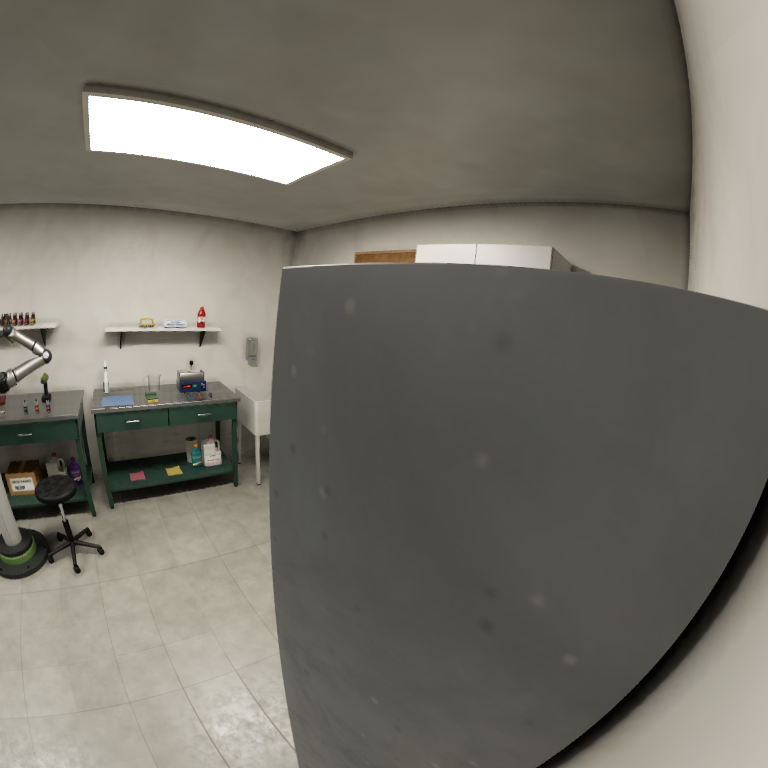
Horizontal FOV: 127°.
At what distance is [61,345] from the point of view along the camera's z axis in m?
2.050

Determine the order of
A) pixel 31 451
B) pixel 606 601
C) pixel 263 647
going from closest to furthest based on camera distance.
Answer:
1. pixel 606 601
2. pixel 263 647
3. pixel 31 451

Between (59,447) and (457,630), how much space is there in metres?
3.619

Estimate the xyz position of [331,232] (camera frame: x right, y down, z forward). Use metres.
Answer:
(-0.486, -1.403, 2.981)

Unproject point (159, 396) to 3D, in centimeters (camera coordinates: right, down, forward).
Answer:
(-188.2, 10.5, 249.0)

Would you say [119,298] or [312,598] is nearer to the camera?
[312,598]

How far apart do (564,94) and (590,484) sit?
3.722 feet

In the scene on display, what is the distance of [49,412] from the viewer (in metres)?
1.679

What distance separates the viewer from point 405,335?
24.8cm

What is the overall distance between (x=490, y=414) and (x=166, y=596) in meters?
2.333

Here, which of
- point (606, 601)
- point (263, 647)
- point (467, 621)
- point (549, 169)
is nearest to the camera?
point (606, 601)

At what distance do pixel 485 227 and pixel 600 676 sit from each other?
2148 millimetres

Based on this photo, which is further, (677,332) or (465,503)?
(465,503)

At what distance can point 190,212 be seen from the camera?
2.574 meters

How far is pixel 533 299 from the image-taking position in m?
0.178

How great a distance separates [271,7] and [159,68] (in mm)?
482

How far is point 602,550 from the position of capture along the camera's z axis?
15.1 cm

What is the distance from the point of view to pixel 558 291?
0.547ft

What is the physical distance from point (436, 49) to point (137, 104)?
1056 millimetres

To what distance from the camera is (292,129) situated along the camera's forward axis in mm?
1160

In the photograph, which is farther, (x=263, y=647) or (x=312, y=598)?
(x=263, y=647)

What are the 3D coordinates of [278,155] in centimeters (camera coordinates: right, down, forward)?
(-51.1, -110.7, 137.5)

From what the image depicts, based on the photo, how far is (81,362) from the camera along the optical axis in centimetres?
222.0
